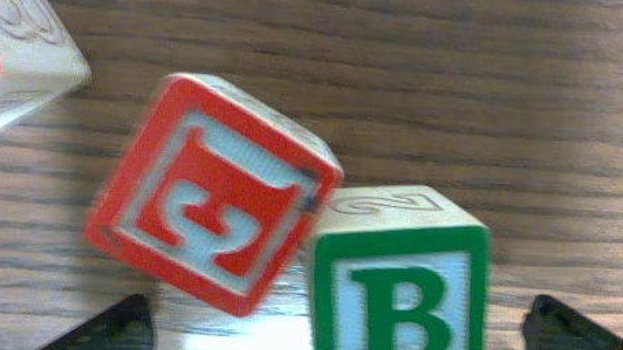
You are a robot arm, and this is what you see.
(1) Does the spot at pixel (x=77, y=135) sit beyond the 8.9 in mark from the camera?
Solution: no
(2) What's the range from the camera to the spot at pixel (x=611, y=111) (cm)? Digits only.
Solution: 10.0
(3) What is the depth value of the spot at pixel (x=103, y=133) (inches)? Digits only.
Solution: 3.7
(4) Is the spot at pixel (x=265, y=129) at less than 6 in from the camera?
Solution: yes
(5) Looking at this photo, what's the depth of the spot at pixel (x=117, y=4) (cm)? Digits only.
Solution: 8.9
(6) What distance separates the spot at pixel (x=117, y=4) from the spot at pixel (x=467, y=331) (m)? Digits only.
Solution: 0.090
